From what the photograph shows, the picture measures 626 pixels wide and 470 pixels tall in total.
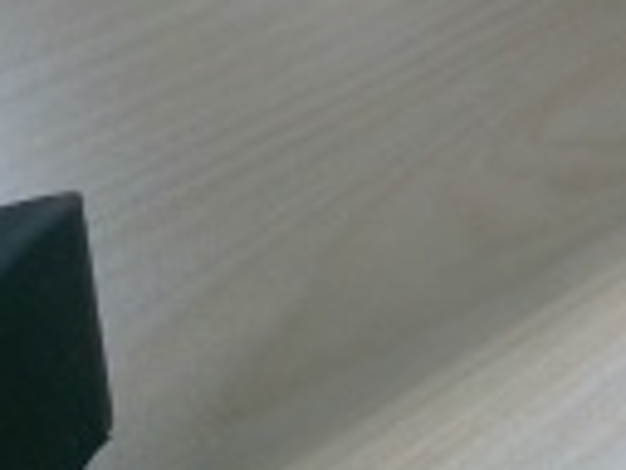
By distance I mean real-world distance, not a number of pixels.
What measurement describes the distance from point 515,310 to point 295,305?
0.132 feet

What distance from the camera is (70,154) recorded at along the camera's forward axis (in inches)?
9.66

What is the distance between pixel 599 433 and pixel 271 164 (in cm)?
9.6

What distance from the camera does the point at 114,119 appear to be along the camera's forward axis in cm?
25.2

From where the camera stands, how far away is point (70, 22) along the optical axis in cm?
28.8

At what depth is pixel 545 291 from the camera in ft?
0.621

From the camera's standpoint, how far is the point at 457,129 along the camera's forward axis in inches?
8.95

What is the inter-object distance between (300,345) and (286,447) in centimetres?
2.2

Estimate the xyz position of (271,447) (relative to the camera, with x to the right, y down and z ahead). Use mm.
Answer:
(-6, 34, 177)

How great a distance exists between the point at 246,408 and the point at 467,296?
0.140ft

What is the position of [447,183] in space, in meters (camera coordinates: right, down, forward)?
(0.028, -0.010, 0.215)

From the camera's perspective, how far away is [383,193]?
0.713ft

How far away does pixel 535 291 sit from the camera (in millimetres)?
190

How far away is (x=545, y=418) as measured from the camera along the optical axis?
17.0cm

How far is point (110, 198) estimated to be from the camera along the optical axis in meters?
0.232

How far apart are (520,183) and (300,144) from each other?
0.165 ft

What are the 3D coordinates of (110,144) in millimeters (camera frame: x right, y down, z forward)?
(-43, -20, 246)
